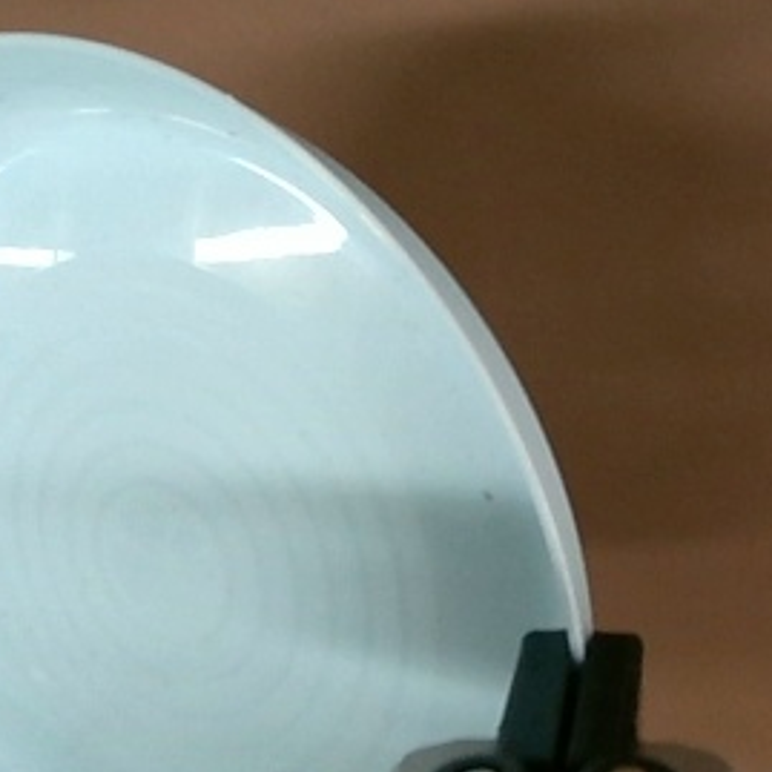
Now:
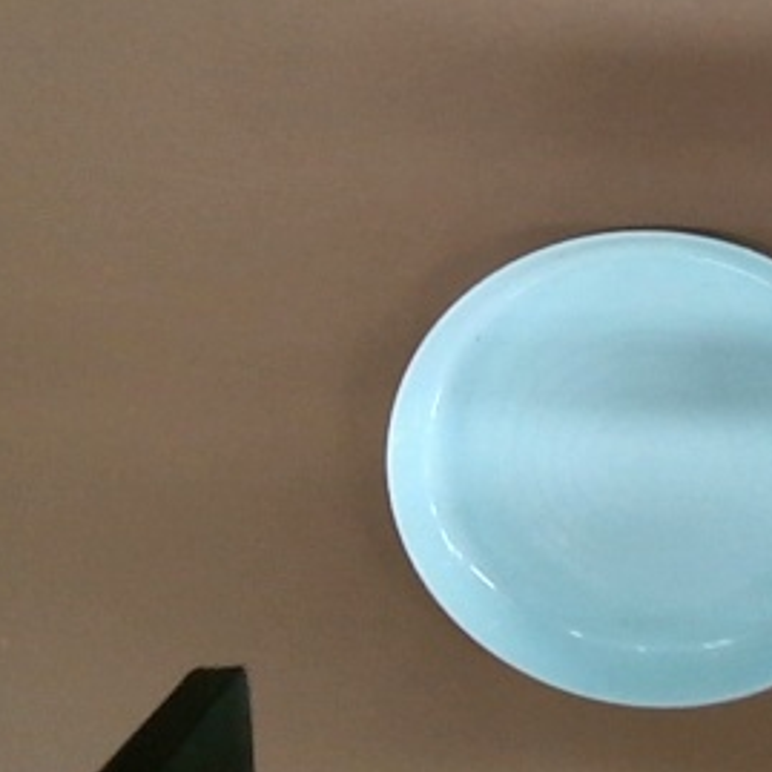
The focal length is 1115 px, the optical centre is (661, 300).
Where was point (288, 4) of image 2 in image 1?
[239, 64]
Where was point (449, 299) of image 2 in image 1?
hidden
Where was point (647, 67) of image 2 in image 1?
[587, 85]
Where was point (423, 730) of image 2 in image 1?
hidden
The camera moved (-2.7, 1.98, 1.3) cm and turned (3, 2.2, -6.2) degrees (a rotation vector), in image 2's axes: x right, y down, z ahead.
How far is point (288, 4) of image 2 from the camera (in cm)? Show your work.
In image 1: (239, 64)
Lens distortion: small
Without the rotation = (239, 64) rotated by (-3, -2.2, 6.2) degrees = (219, 75)
Parallax in y = 75 - 4 = 71 px
Pixels from centre = 75 - 300 = -225 px
Depth = (focal length * move down - pixels from centre * move ahead) / parallax = (1115 * 1.98 - (-225) * 1.3) / 71 = (2207.7 - (-292.5)) / 71 = 2500.2 / 71 = 35.2 cm
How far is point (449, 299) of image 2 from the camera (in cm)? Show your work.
In image 1: hidden, so can't triangulate
Estimated depth ~ 38.9 cm
